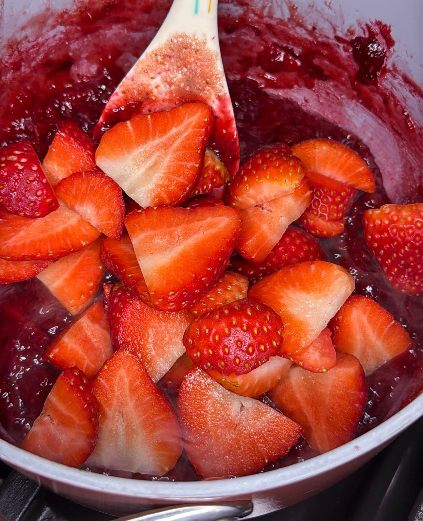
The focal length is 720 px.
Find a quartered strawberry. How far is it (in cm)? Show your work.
Location: (133, 420)
Edge pixels: (114, 353), (148, 473)
Size in pixels = sqrt((148 - 114)^2 + (473 - 353)^2) = 125 px
Real size: about 3.7 cm
Depth = focal length * real size / size in pixels = 720 * 3.7 / 125 = 21.3 cm
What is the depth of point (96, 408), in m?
0.212
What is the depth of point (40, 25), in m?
0.236
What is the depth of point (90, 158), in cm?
23.9
